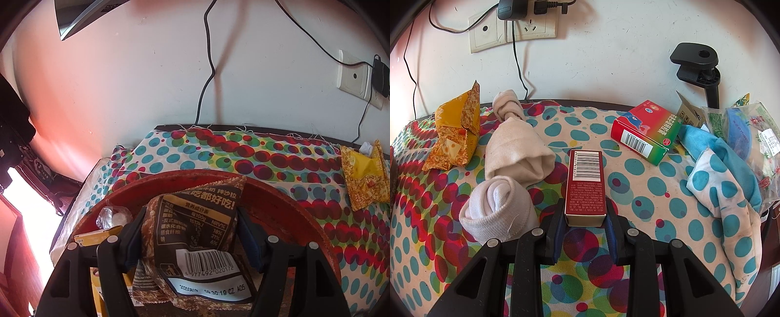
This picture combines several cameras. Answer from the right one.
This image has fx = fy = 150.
Could you tell me the width of the dark red carton located at column 586, row 182? Approximately 2.8 cm
Which is farther from the spot the photo was taken from, the dark red carton located at column 586, row 182 or the rolled white sock located at column 497, row 211? The dark red carton
